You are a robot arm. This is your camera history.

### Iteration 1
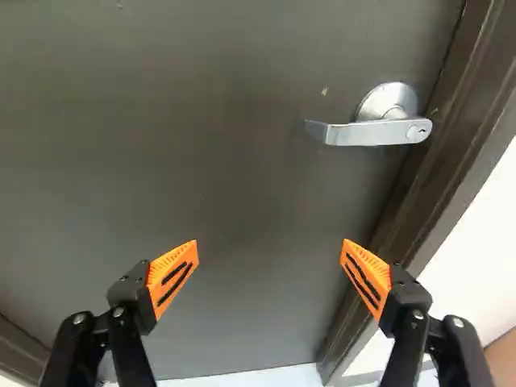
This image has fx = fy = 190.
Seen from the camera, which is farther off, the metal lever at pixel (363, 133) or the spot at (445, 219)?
spot at (445, 219)
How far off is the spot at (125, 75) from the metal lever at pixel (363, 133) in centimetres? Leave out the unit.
27.5

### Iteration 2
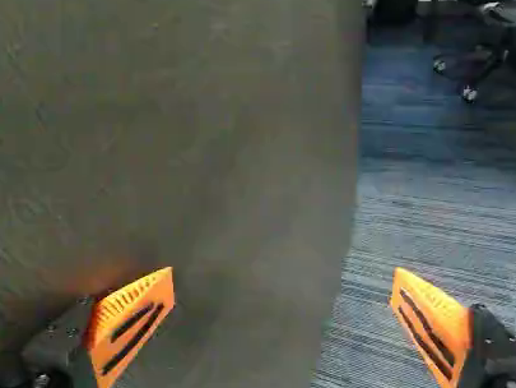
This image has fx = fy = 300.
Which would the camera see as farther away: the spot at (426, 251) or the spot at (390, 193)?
spot at (390, 193)
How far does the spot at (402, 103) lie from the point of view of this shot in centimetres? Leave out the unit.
170.4
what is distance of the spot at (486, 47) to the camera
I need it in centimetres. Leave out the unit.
191.1
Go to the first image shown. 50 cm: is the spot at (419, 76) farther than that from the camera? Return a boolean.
false
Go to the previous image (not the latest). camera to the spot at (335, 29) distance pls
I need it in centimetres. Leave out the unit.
21.3

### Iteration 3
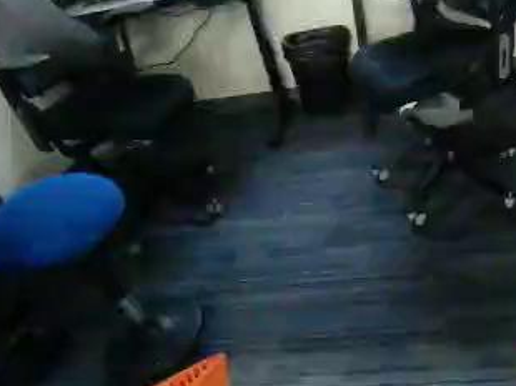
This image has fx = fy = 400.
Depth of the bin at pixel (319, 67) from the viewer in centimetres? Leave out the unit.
237.8
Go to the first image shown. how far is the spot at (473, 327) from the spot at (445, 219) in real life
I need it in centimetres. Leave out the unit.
23.7

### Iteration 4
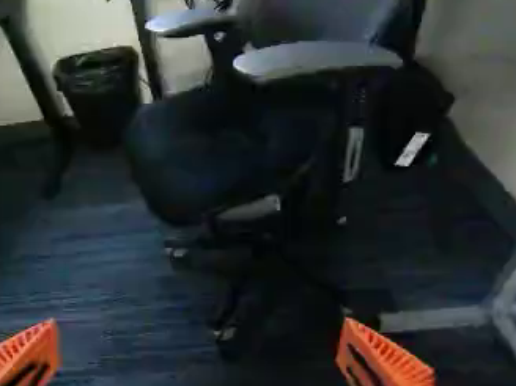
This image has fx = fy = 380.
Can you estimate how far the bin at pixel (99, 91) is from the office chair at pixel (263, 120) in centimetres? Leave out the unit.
109.3
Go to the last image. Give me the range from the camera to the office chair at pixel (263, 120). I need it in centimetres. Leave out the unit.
90.8
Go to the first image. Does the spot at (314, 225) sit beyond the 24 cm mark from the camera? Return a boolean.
true
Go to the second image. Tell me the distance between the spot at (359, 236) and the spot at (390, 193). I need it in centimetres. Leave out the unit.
26.5
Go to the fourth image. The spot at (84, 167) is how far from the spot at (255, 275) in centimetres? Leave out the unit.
106.1
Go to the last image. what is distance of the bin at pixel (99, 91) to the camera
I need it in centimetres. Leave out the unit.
167.4
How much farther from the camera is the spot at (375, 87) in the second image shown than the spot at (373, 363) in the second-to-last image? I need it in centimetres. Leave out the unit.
82.2
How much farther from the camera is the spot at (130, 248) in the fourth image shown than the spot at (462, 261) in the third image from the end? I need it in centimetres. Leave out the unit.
32.8
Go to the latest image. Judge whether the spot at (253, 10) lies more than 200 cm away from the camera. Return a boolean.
false
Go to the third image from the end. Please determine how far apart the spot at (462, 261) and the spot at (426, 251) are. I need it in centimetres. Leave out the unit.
11.4
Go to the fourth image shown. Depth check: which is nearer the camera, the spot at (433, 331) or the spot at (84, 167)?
spot at (433, 331)
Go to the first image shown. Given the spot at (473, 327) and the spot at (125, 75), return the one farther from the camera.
spot at (125, 75)
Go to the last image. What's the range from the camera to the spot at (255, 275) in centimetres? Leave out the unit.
122.0
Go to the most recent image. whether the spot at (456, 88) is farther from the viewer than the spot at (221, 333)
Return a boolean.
true
